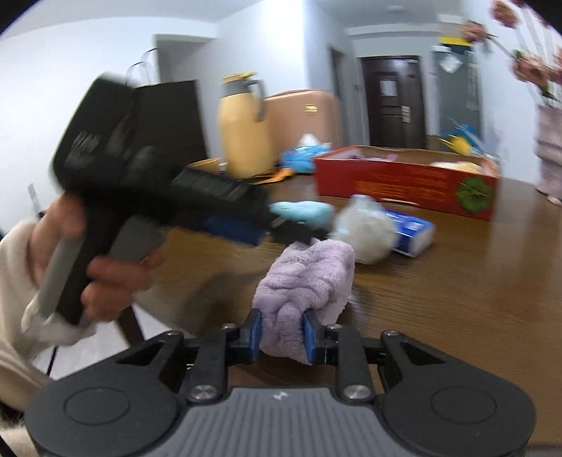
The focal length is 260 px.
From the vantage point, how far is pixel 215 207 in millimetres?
137

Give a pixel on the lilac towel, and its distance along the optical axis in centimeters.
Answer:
(302, 281), 14.2 centimeters

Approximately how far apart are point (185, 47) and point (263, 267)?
4522mm

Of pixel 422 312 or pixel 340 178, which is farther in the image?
pixel 340 178

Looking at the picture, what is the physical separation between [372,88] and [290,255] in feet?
16.736

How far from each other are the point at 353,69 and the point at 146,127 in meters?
4.624

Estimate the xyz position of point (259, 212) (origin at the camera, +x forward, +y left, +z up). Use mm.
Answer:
(148, 13, 24)

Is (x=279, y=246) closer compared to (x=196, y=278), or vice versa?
(x=196, y=278)

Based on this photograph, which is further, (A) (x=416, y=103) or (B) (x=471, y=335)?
(A) (x=416, y=103)

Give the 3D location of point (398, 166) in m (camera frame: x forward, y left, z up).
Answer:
(0.360, -0.181, 0.136)

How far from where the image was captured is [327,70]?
2889mm

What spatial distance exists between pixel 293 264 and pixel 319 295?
2.9cm

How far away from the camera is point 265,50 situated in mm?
2518

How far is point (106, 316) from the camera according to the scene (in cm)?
14.3

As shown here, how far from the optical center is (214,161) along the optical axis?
630 mm

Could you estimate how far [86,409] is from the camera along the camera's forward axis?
0.038 meters

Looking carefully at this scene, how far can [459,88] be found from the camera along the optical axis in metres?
1.979

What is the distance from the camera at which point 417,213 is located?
0.356 metres
